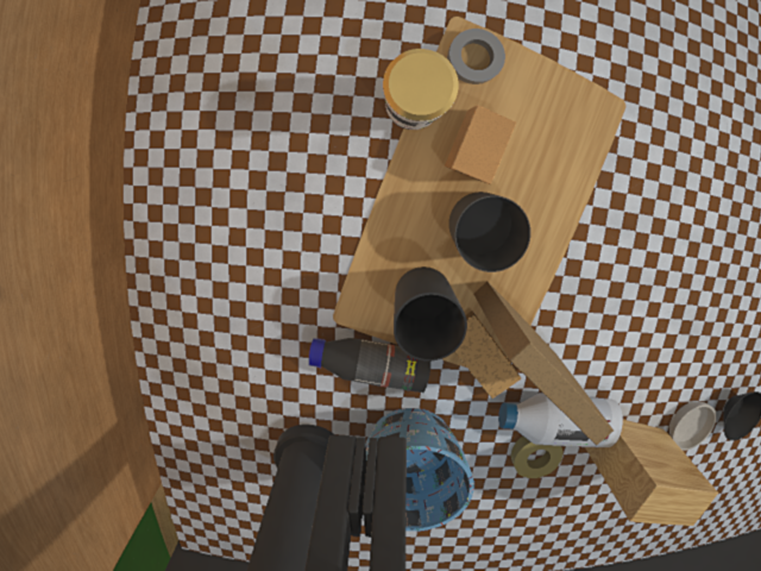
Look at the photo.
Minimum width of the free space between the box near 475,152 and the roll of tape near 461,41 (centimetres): 2.7 cm
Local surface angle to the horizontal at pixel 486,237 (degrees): 0 deg
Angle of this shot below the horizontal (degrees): 73 deg
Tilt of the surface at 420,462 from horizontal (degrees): 0 deg
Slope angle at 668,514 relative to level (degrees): 0 deg
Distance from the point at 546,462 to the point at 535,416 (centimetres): 11.0 cm
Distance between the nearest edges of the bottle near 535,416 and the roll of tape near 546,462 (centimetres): 0.8 cm
